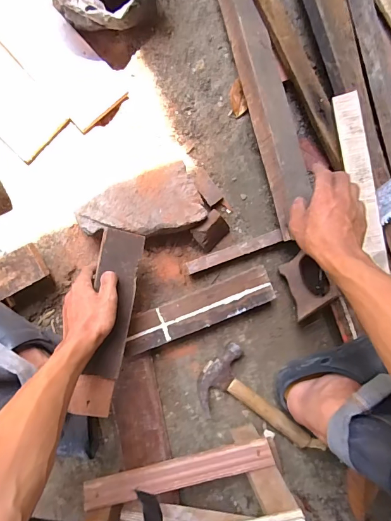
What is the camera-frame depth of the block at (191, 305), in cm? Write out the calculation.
Edges: (127, 339), (270, 281)
Physical size parallel to the image plane ≈ 25.7 cm
Size in the image = √((270 − 127)² + (339 − 281)²) = 154 px
Focal length ≈ 360 px
Distance from the camera = focal length × physical size / size in the image = 360 × 25.7 / 154 = 60.1 cm
